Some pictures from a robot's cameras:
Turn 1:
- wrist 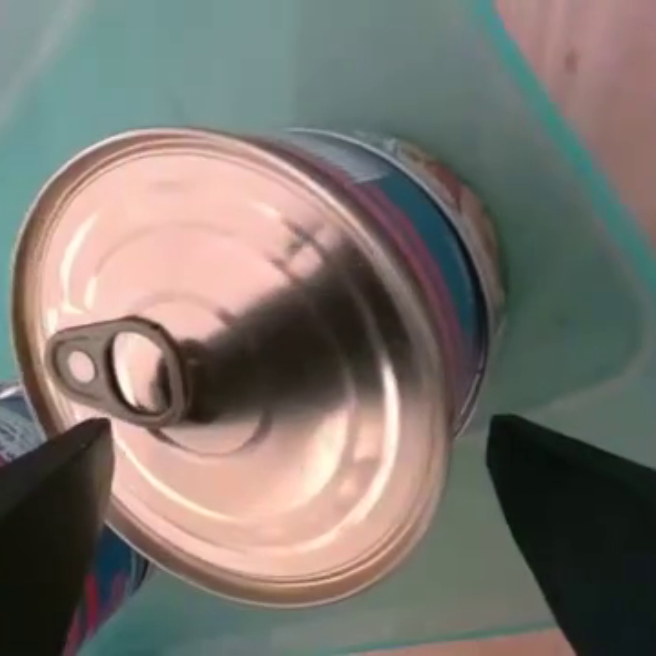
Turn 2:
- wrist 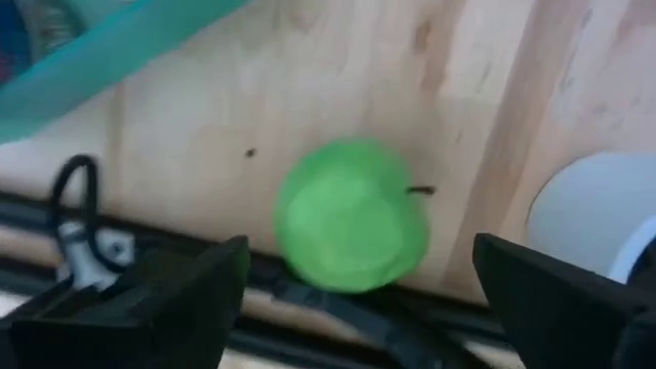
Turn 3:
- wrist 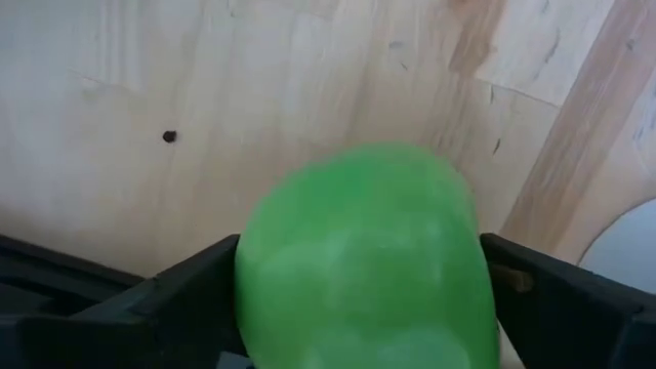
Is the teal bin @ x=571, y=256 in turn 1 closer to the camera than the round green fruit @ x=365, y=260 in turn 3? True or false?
False.
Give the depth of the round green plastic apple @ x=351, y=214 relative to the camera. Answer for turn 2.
14.8 centimetres.
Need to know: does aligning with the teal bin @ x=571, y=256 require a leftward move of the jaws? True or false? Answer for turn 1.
False.
